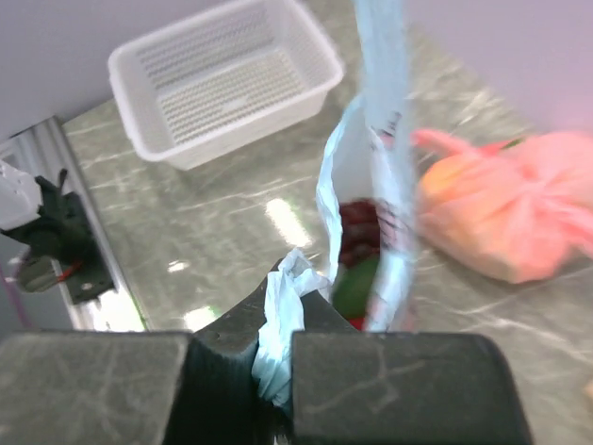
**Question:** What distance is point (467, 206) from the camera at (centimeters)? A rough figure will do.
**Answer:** around 47 cm

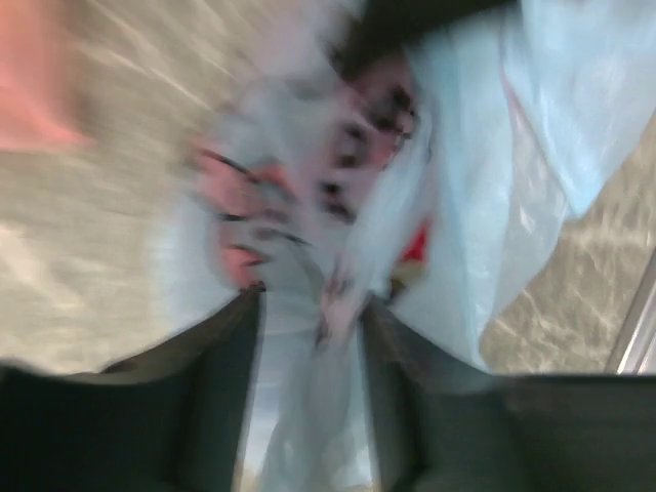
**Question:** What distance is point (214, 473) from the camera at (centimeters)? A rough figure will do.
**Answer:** around 9 cm

